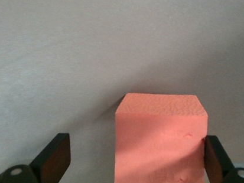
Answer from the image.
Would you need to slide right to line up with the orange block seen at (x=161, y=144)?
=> yes
